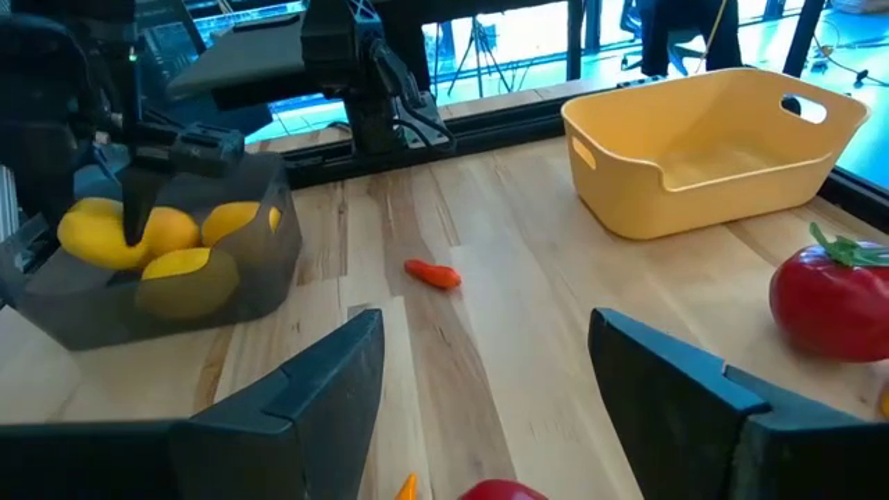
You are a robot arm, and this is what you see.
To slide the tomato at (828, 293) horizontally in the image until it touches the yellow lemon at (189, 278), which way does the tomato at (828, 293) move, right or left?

left

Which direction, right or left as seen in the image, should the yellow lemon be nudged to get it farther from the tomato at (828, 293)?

left

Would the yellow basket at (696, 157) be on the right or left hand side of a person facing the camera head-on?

left

